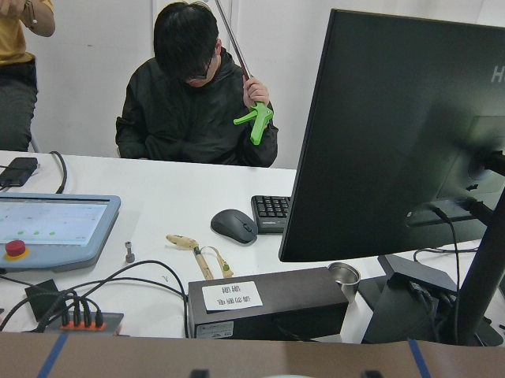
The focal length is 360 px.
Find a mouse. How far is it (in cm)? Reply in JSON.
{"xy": [232, 224], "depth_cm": 75.6}
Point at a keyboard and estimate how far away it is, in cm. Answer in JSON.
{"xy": [269, 208], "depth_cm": 84.2}
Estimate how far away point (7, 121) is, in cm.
113.3
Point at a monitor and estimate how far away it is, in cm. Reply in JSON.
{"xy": [404, 139], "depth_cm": 42.7}
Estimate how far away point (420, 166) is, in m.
0.457
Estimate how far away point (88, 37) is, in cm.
200.0
